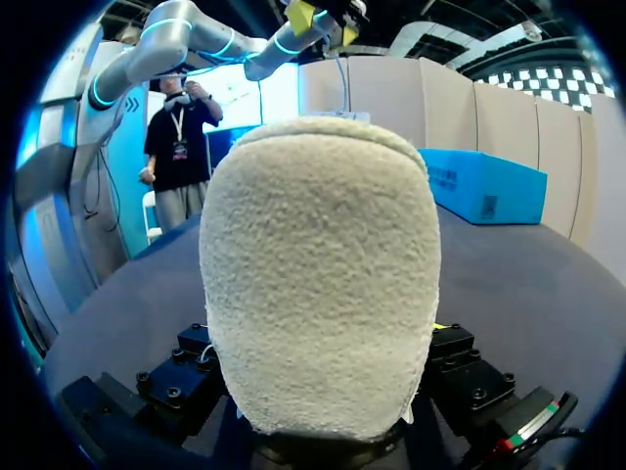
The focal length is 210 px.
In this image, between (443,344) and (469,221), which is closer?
(443,344)

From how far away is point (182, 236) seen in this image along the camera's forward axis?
329mm

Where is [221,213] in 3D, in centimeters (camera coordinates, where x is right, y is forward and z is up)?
(-2.9, 5.1, 0.7)

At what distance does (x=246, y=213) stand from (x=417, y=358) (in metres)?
0.066

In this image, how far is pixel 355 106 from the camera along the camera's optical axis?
155.3 cm

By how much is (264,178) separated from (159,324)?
0.186m

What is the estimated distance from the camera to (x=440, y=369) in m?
0.054

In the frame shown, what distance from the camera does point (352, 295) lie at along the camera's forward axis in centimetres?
5.0

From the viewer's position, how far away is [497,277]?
17.7cm

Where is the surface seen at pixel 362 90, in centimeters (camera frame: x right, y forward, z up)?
(31.7, 147.2, 134.8)

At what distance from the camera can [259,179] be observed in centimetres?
4.8

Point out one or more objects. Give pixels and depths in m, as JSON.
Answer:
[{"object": "fuzzy heel counter", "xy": [318, 275], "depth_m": 0.049}]

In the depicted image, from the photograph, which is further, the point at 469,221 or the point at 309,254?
the point at 469,221

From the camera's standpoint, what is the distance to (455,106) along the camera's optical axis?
1.385m

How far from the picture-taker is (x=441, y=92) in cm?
130.7

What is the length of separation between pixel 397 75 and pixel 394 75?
0.027 metres

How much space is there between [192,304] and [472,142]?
2.444 m

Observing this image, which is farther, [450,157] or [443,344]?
[450,157]
